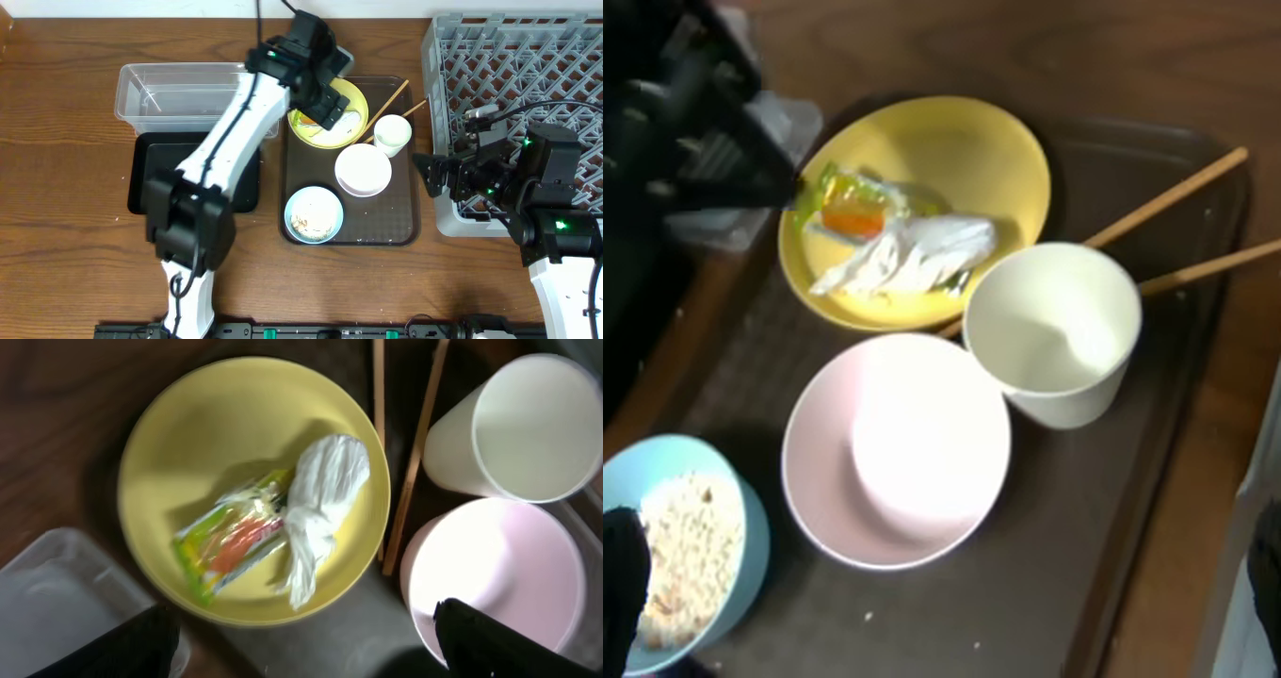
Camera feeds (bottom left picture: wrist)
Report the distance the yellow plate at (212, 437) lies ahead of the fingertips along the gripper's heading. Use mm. 154 mm
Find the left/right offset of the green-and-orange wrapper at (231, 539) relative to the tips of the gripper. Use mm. 49 mm to the left
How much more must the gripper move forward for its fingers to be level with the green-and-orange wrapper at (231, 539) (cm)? 10.8 cm
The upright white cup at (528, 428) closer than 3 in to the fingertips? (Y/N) N
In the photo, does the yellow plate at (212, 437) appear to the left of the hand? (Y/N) Y
